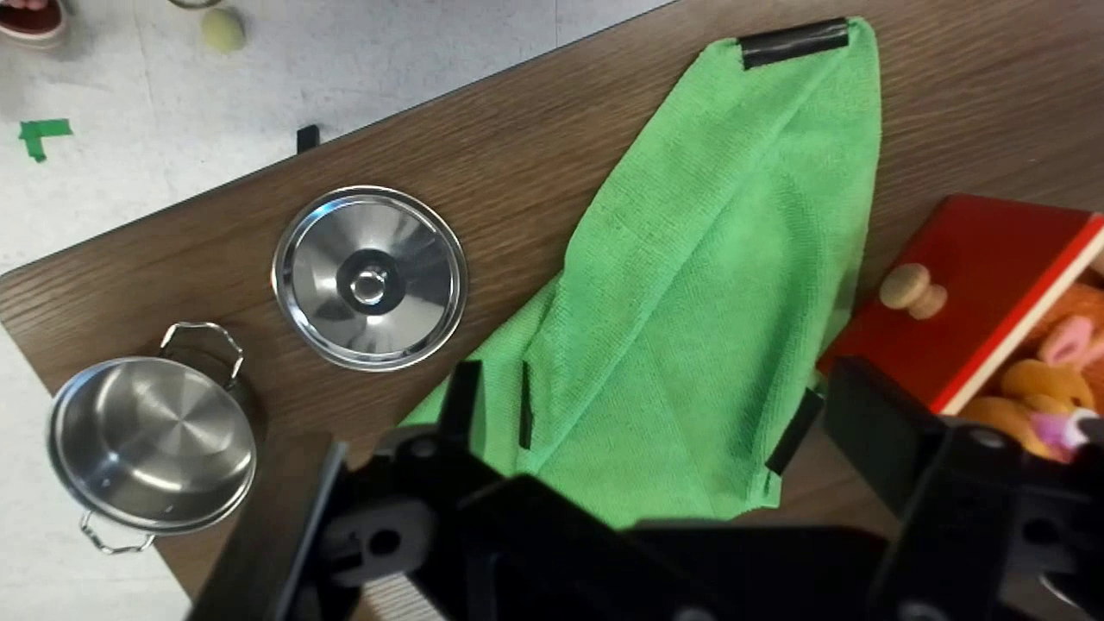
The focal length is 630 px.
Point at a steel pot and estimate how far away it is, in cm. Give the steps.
Pixel: (156, 444)
Endpoints: (62, 482), (243, 402)
Span in the image = sqrt((243 - 62)^2 + (482 - 402)^2) = 198 px
Actual span ≈ 10.0 cm
Distance = focal length * actual span / span in the image = 630 * 10.0 / 198 = 31.8 cm
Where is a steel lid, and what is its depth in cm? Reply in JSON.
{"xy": [368, 280], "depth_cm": 33.1}
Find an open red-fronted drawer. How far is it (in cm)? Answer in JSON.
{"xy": [975, 292], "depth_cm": 24.7}
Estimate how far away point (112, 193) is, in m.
1.031
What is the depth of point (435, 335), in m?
0.341
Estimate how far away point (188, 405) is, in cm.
34.8
